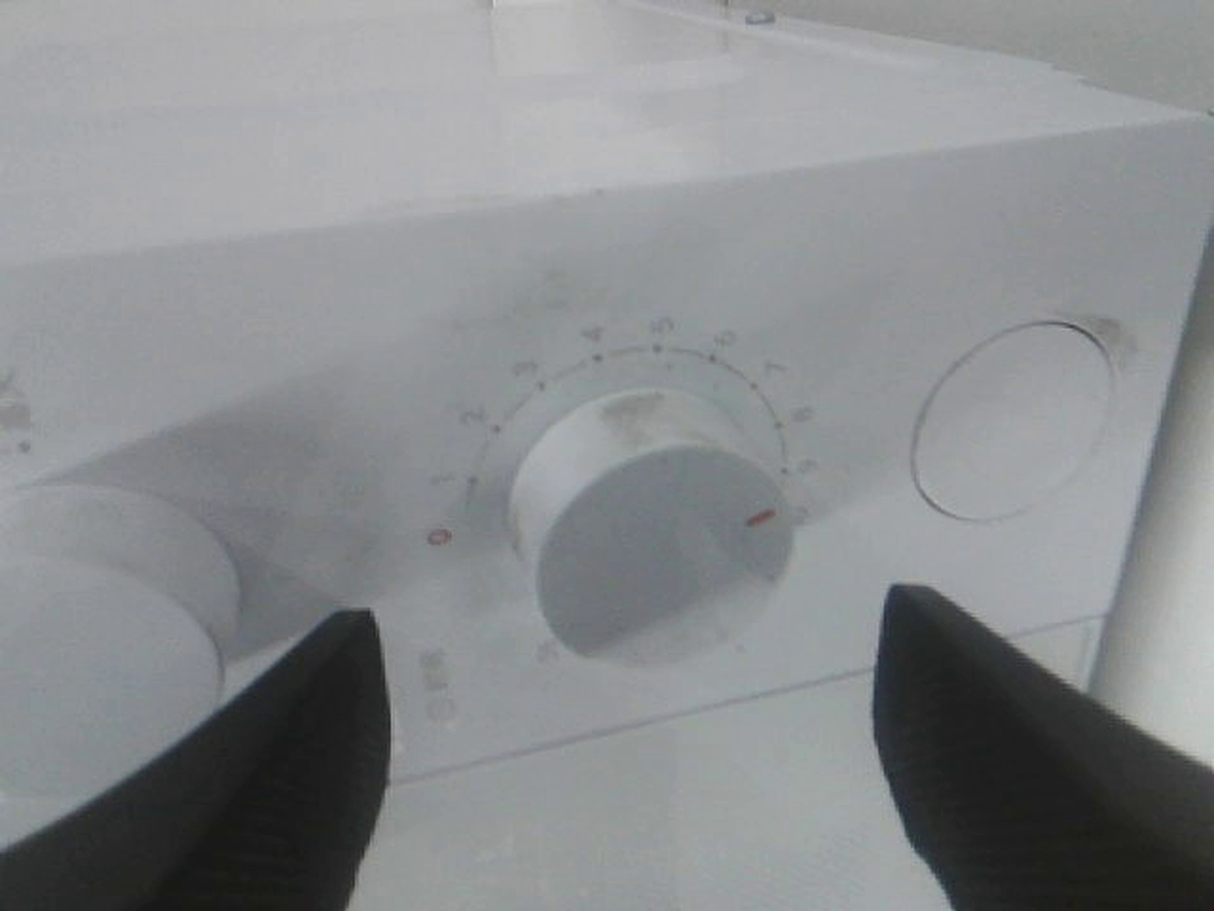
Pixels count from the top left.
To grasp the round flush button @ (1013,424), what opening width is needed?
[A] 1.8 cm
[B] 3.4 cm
[B]
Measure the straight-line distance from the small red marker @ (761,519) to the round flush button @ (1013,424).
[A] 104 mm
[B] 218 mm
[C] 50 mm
[C]
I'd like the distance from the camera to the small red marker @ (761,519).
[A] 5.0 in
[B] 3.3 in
[A]
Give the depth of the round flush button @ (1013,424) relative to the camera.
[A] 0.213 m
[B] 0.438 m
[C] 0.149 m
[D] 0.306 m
[C]
